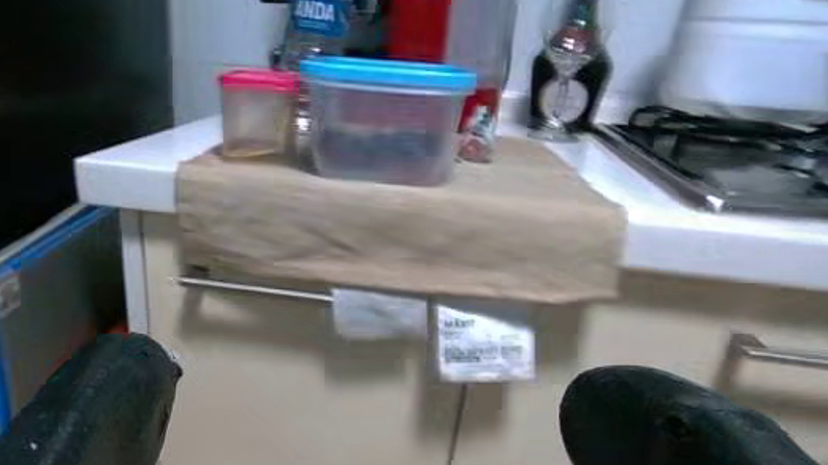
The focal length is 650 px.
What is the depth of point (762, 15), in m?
0.668
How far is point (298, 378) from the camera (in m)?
0.579
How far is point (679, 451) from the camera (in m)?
0.075
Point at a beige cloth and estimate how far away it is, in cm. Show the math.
Position in the image: (396, 215)
Opposite edges: (176, 195), (624, 228)
Apparent size = √((624 - 176)² + (228 - 195)²) = 449 px
Physical size ≈ 33.7 cm
Depth = focal length × physical size / apparent size = 650 × 33.7 / 449 = 48.8 cm
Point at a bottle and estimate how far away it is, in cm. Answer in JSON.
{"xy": [317, 11], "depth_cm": 64.9}
